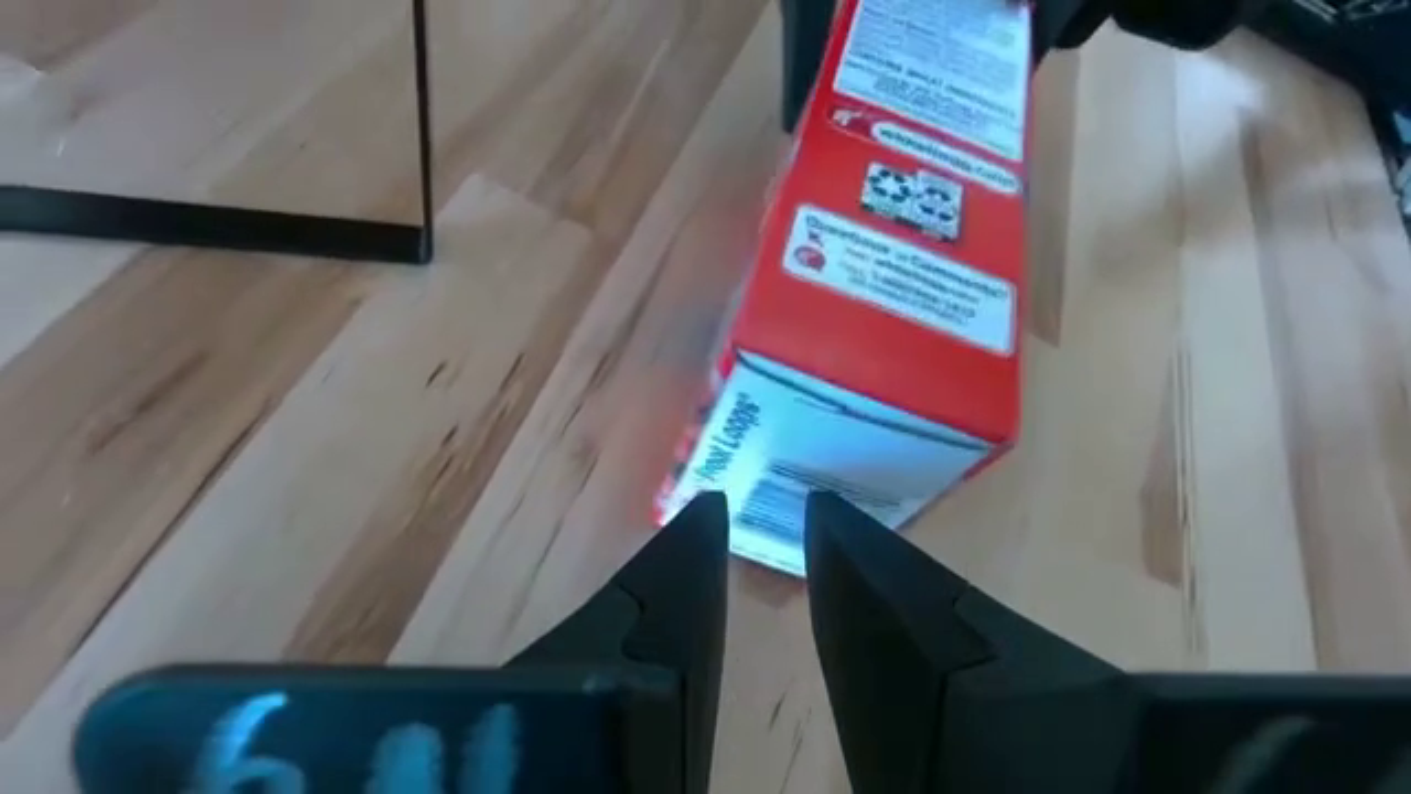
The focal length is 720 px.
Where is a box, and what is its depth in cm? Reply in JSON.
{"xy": [860, 406], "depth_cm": 9.8}
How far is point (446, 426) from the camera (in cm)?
15.0
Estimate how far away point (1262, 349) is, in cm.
25.4
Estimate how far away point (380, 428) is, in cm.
14.5
